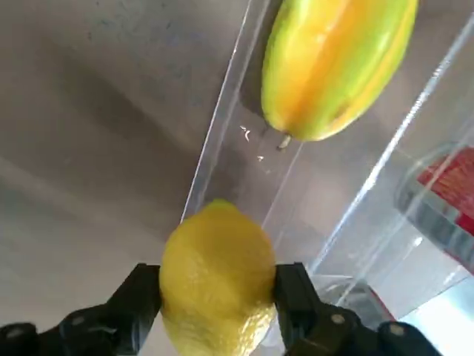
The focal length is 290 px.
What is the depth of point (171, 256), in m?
0.128
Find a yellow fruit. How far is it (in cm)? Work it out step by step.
Position in the image: (218, 270)
Opposite edges: (160, 278), (274, 278)
Span in pixels = 274 − 160 = 114 px
Physical span ≈ 5.1 cm
Depth = focal length × physical span / span in pixels = 290 × 5.1 / 114 = 13.0 cm
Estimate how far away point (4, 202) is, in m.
0.191
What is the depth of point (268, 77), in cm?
14.6
